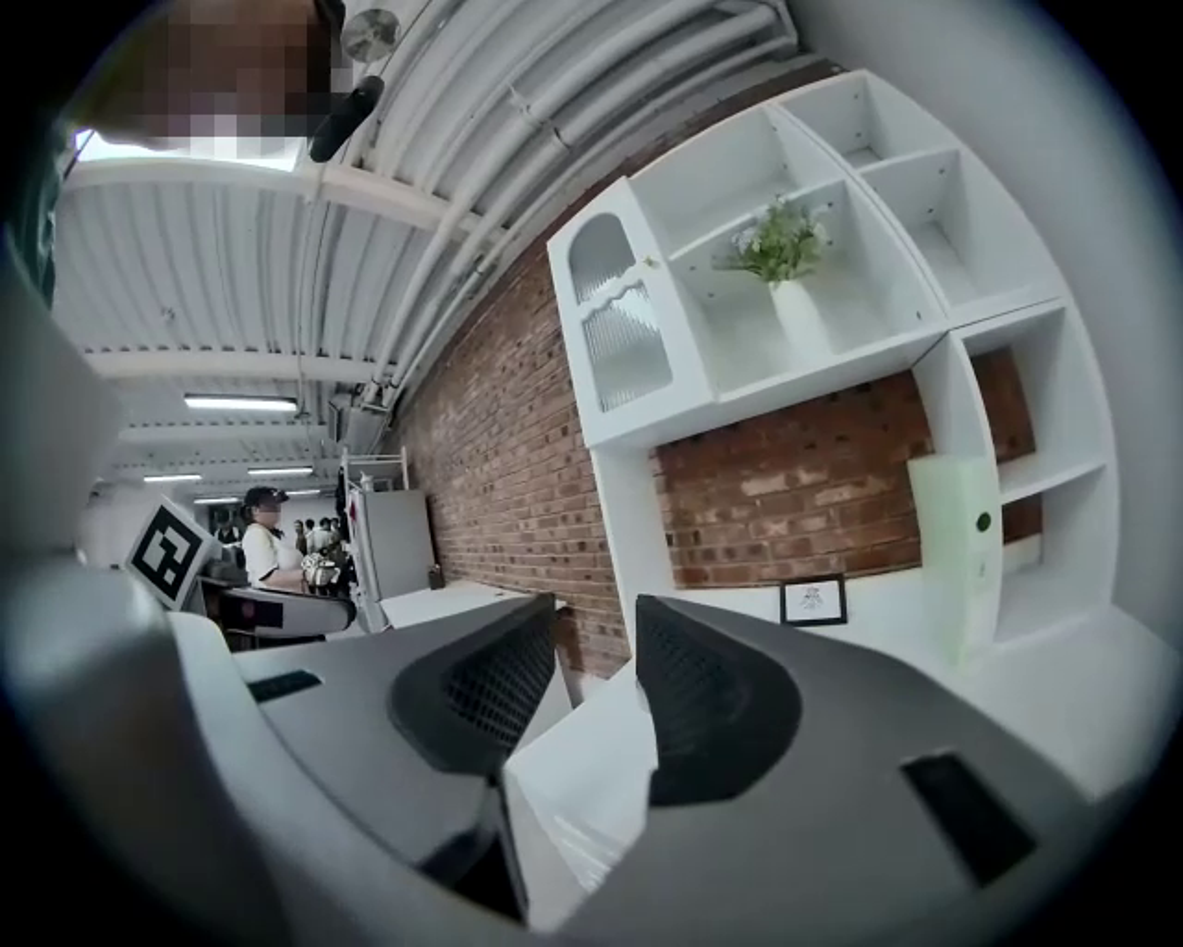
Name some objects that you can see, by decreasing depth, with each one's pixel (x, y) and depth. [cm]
white refrigerator: [392, 550]; 196.5 cm
white vase: [801, 319]; 39.6 cm
green plant: [784, 245]; 35.5 cm

